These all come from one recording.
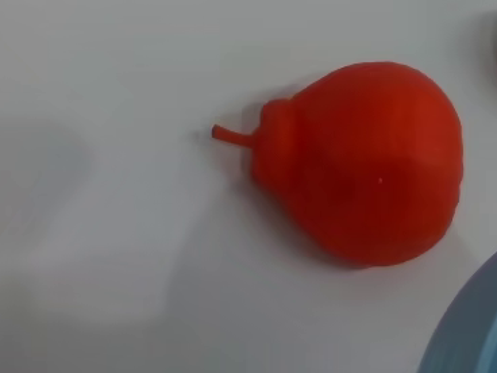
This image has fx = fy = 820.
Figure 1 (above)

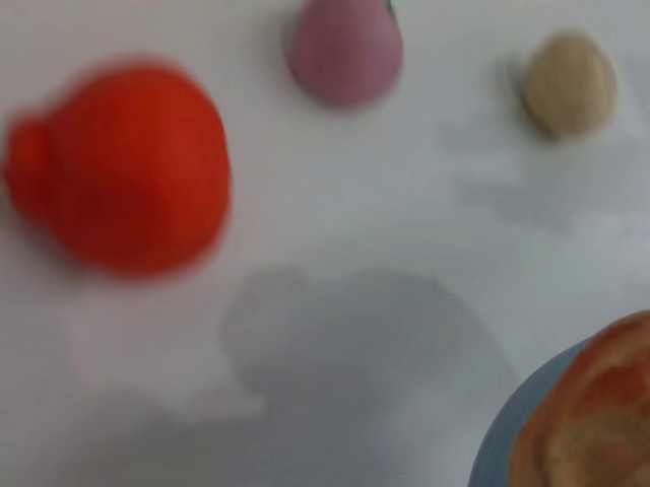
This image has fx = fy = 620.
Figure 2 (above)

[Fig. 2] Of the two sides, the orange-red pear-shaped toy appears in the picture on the left.
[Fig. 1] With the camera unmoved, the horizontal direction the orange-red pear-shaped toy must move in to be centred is left.
